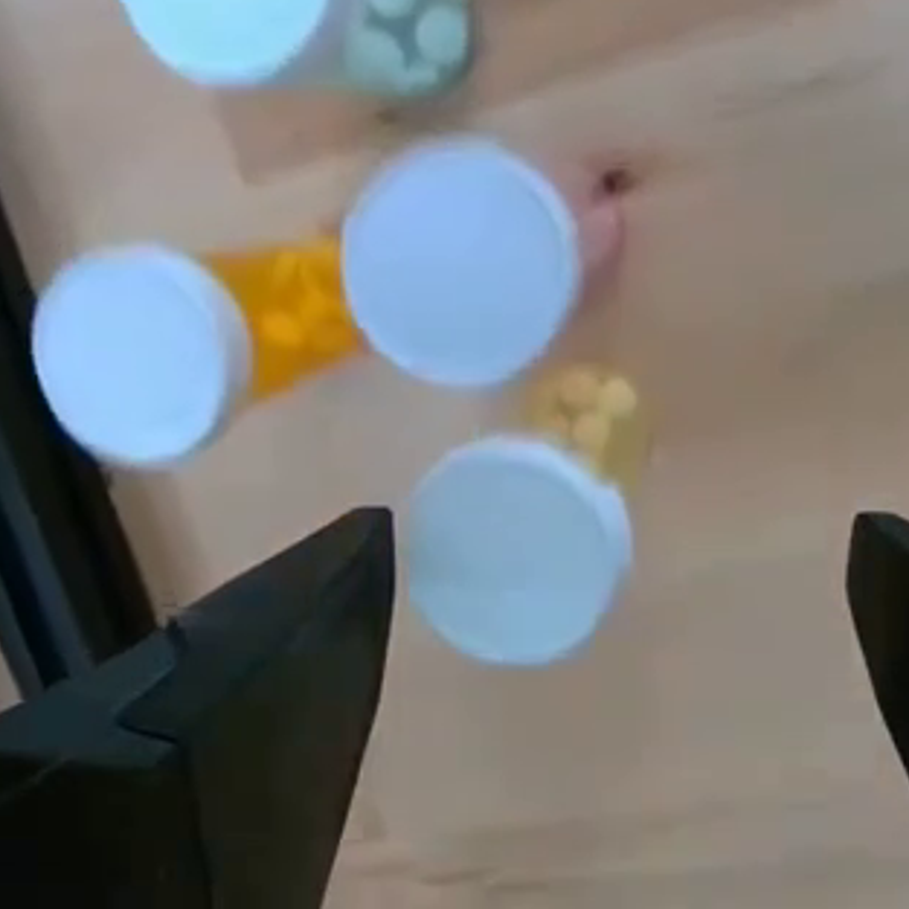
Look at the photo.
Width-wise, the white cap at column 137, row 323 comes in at 0.026 m.
